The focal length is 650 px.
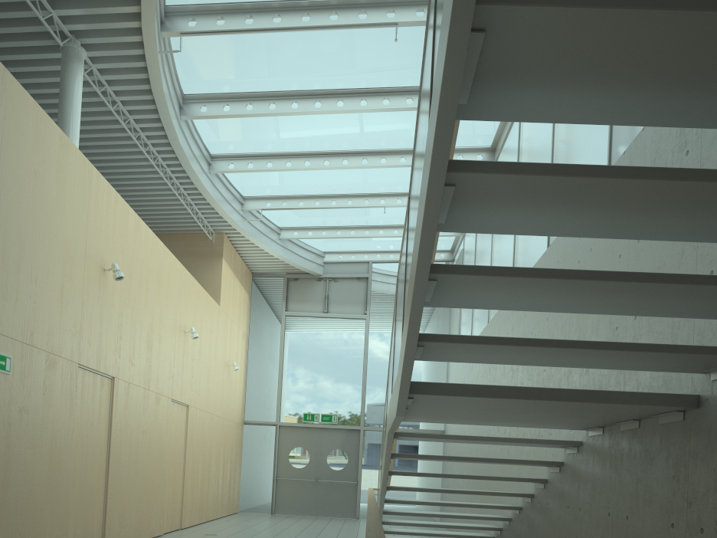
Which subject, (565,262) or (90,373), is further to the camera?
(90,373)

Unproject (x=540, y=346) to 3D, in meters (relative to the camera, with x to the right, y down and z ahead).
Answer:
(0.81, 0.34, 2.93)

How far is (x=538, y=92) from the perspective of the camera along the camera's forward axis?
2004 mm

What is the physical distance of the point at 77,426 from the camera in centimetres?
652

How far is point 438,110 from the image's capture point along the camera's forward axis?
1861 millimetres

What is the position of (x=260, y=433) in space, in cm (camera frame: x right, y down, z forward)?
(-230, 375, 1485)

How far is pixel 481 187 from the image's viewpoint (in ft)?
7.22

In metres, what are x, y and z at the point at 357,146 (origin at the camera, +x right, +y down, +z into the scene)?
(-0.02, -1.79, 10.98)

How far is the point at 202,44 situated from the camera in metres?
8.44

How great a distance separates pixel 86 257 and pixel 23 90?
1.63 metres

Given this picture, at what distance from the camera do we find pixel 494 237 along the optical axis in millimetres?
10522

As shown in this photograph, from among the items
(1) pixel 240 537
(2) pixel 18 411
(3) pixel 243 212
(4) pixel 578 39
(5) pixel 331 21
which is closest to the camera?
(4) pixel 578 39

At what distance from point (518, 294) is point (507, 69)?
1.05 metres

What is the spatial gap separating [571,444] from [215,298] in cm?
892

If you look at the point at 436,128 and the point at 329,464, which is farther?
the point at 329,464

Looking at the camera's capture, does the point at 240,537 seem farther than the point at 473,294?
Yes

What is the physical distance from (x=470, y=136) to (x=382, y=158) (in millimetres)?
1389

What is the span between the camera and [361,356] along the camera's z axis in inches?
604

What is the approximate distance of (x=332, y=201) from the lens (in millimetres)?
13061

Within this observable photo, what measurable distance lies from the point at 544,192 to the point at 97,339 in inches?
237

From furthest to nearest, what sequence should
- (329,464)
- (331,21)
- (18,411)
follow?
(329,464) → (331,21) → (18,411)

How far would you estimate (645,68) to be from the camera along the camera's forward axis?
1885 mm

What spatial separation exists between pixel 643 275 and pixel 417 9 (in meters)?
5.99
